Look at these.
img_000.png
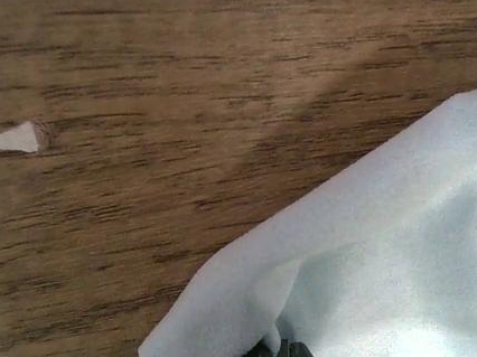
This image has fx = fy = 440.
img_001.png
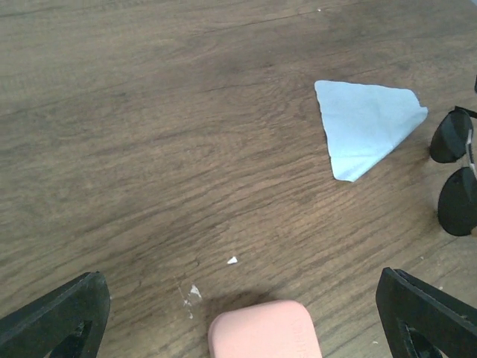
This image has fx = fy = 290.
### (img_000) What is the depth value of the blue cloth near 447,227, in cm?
Approximately 9.0cm.

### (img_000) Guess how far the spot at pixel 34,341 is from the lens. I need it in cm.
About 8.5cm from the camera.

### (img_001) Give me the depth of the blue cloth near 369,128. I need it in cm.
About 32.3cm.

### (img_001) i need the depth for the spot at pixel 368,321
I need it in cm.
23.0cm.

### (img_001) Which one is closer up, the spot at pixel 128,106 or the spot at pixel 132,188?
The spot at pixel 132,188 is nearer.

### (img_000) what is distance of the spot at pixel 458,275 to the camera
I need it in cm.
That's 9.3cm.

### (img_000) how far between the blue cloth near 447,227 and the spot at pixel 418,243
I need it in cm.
Just about 0.7cm.

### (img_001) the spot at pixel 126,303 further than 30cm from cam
No

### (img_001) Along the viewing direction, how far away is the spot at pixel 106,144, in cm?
That's 26.4cm.

